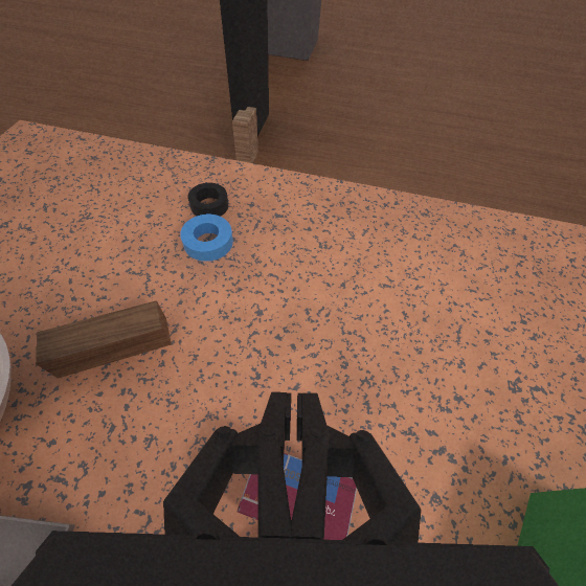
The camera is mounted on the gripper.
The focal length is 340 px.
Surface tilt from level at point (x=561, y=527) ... 90°
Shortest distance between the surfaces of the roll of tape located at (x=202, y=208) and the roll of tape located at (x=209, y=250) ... 1.0 centimetres
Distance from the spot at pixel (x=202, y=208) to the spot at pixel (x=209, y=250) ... 7.4 centimetres
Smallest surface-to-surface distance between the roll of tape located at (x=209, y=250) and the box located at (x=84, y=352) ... 8.7 centimetres
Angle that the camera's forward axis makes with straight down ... 33°
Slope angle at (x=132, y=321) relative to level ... 0°
